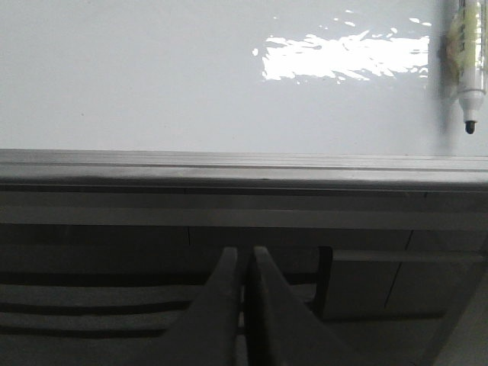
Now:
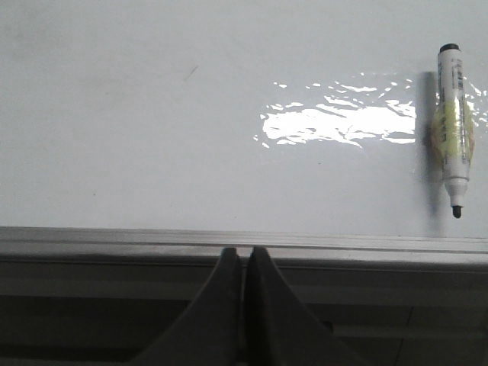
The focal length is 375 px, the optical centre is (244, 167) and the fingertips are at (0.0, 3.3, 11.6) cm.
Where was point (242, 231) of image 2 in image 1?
[241, 152]
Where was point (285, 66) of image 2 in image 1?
out of view
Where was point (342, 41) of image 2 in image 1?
out of view
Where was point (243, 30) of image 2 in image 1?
out of view
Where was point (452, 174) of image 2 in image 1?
[468, 87]
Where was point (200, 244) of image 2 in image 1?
[197, 166]
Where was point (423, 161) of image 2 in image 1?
[436, 75]
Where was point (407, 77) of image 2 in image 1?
out of view
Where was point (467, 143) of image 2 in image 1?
[486, 53]
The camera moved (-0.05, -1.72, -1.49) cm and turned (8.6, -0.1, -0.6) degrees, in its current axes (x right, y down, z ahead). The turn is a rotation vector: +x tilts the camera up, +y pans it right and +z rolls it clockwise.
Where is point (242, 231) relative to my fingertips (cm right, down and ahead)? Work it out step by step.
Same point in image 1: (241, 152)
Lens distortion: small
Corrected for the turn = (241, 152) rotated by (-8.6, 0.1, 0.6) degrees = (242, 208)
Shift in y = 208 − 231 = -23 px
Pixels from centre = 208 − 167 = 41 px
Depth = (focal length × move down − pixels from centre × move ahead) / shift = (375 × (-1.72) − 41 × (-1.49)) / (-23) = (-645 − (-61.09)) / (-23) = -583.91 / (-23) = 25.4 cm
Right of the camera = (x − centre x) × depth / focal length = (242 − 244) × 25.4 / 375 = -0.1 cm
Down from the camera = (y − centre y) × depth / focal length = (231 − 167) × 25.4 / 375 = 4.3 cm
Offset = (right, down, depth) − fingertips = (-0.1, 4.3, 25.4) − (0.0, 3.3, 11.6) = (-0.1, 1.0, 13.8) cm
If I closed now, would that point be between the fingertips? no
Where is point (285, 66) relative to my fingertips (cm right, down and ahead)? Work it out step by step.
Same point in image 1: out of view, so can't triangulate
Estimated depth ≈ 30.0 cm
Right of the camera = (x − centre x) × depth / focal length = (285 − 244) × 30.0 / 375 = 3.3 cm
Down from the camera = (y − centre y) × depth / focal length = (66 − 167) × 30.0 / 375 = -8.1 cm
Offset = (right, down, depth) − fingertips = (3.3, -8.1, 30.0) − (0.0, 3.3, 11.6) = (3.3, -11.4, 18.4) cm
If I closed now, would that point be between the fingertips? no
